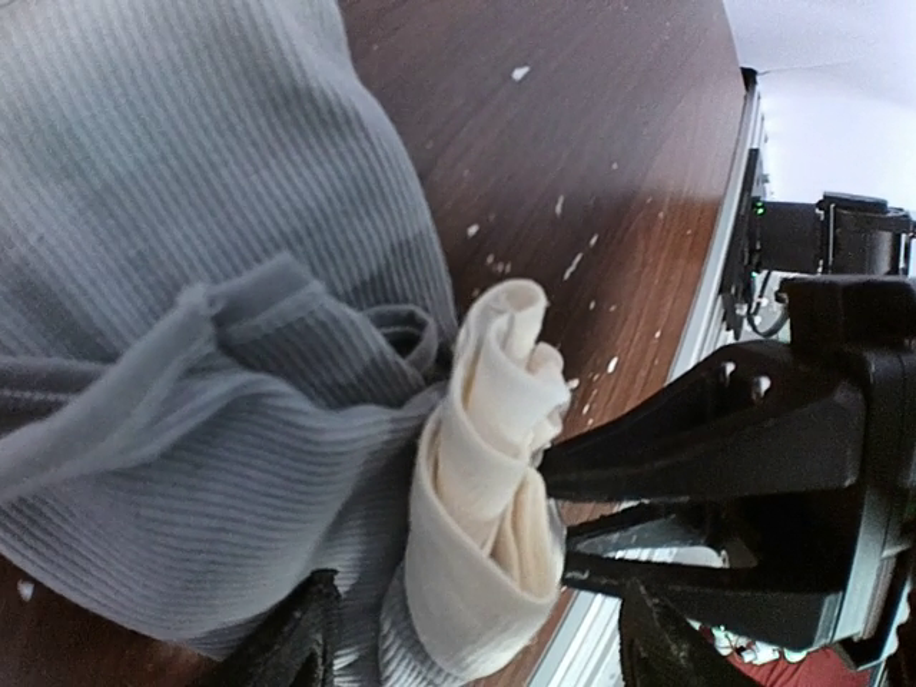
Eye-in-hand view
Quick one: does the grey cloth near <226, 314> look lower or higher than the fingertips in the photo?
higher
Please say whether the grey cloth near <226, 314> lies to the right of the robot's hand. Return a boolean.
false
